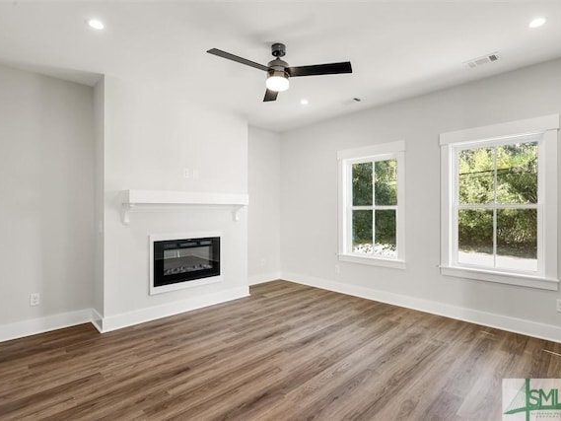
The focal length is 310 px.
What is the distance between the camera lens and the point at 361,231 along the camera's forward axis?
4.71m

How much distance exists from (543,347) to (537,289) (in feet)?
1.79

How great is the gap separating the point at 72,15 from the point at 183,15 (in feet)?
2.67

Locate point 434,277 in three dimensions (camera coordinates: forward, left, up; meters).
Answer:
(3.78, -1.89, -0.82)

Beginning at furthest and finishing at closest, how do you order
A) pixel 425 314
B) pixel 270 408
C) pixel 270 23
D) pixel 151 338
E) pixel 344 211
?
1. pixel 344 211
2. pixel 425 314
3. pixel 151 338
4. pixel 270 23
5. pixel 270 408

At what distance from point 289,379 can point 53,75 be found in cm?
381

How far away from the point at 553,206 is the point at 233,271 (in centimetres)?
375

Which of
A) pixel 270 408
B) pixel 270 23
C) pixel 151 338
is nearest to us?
pixel 270 408

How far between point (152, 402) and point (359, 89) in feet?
11.9

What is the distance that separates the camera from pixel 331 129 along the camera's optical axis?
4946 millimetres

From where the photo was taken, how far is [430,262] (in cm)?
382

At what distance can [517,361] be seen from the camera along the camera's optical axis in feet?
8.38

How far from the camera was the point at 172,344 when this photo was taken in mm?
2981

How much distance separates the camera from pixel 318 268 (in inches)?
203

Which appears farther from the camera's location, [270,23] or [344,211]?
[344,211]

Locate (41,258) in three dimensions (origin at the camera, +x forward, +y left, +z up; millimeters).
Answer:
(3380, 2534, -514)

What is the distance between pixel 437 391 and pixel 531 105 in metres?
2.87

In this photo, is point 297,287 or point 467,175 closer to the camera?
point 467,175

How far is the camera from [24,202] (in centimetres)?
328

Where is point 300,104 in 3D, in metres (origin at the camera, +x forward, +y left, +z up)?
(4.21, -0.27, 1.44)

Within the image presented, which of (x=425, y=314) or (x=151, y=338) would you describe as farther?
(x=425, y=314)

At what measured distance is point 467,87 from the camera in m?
3.49

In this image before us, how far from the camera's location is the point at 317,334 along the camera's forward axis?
10.4 ft
